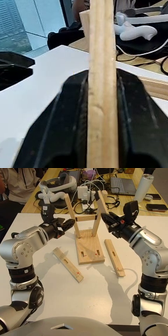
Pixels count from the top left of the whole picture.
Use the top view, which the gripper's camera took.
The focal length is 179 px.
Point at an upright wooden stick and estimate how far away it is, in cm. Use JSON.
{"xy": [102, 16], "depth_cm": 9.1}
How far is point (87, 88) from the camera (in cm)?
7.5
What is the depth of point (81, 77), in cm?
8.1
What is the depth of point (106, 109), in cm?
7.0
